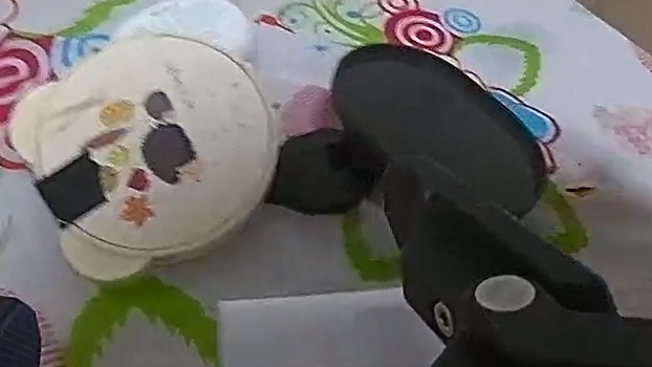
Query: If this photo were rotated 90 degrees clockwise, would the cream mouse-shaped disc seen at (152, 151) end up nearer the top or bottom?
Result: top
Query: To tow the cream mouse-shaped disc closer to the centre of the photo, which side of it should the rope be tied to, left or right?
Result: right
